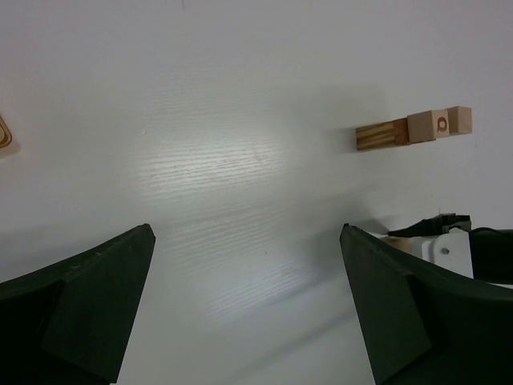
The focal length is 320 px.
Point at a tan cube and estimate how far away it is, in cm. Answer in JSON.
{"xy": [430, 124], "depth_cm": 32.9}
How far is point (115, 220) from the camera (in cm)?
27.0
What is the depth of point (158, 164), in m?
0.287
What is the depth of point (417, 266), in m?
0.091
